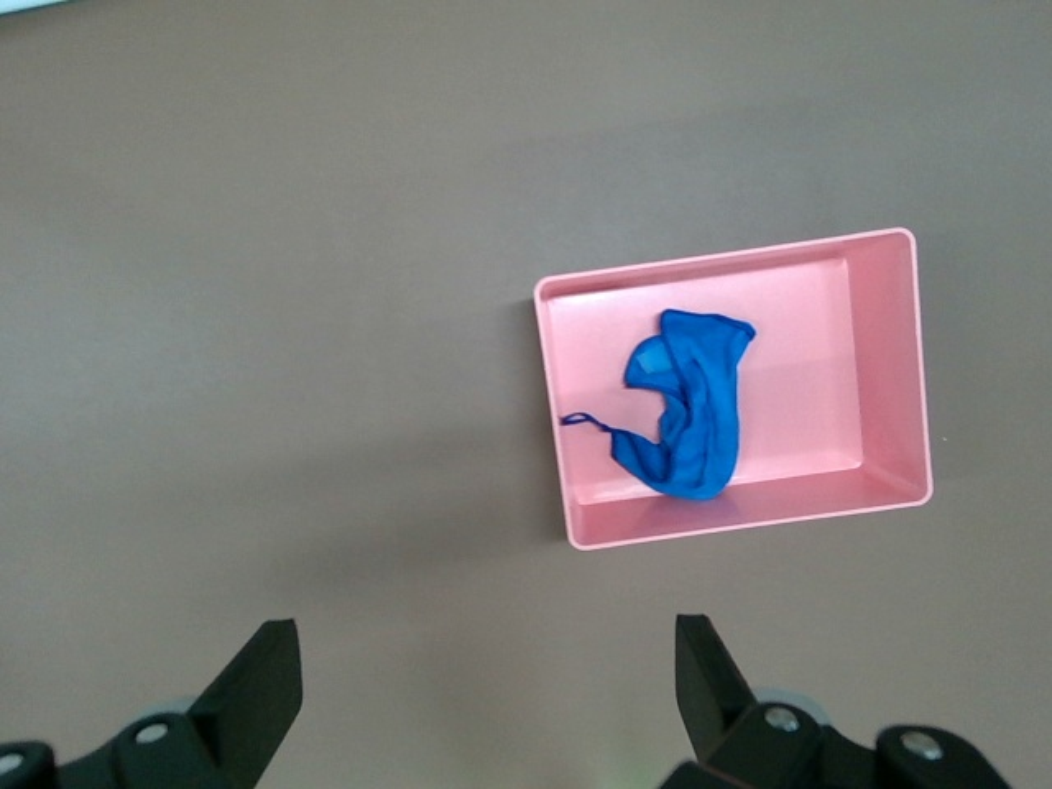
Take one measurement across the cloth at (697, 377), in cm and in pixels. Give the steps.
Physical size ≈ 18.4 cm
Edge pixels: (630, 471), (739, 321)
Apparent size = sqrt((739 - 630)^2 + (471 - 321)^2) = 185 px
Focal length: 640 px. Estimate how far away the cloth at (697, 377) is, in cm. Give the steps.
Distance from the camera = focal length * physical size / apparent size = 640 * 18.4 / 185 = 63.7 cm
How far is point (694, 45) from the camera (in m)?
0.604
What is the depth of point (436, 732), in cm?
69.6
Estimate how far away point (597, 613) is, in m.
0.676
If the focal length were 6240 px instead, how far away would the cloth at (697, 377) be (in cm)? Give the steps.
Distance from the camera = focal length * physical size / apparent size = 6240 * 18.4 / 185 = 620.6 cm
